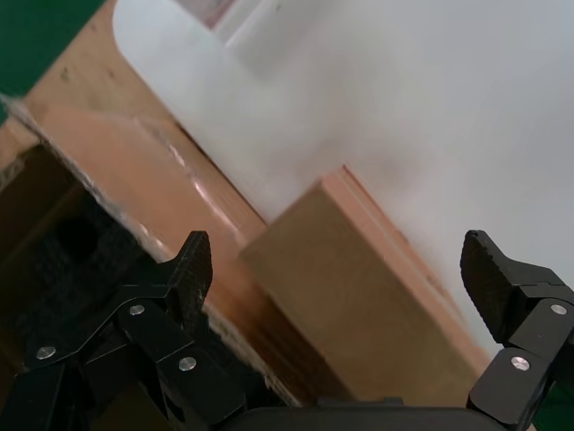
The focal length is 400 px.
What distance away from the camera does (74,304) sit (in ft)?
1.060

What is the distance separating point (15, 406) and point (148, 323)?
0.103 feet

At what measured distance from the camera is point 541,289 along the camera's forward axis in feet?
0.372

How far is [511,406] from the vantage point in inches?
2.84

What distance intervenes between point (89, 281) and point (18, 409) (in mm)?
263

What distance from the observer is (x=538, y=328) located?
94mm

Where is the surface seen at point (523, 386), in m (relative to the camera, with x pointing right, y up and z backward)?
(0.048, -0.034, -0.076)

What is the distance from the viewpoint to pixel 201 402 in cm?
7.8

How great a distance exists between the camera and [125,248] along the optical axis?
1.027ft

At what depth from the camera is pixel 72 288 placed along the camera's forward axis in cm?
32.2

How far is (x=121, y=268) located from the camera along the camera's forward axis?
315 millimetres

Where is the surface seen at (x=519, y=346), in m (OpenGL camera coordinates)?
(0.054, -0.030, -0.088)

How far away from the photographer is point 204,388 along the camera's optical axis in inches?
3.22

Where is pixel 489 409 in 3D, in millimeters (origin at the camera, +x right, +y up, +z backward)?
(38, -37, -72)
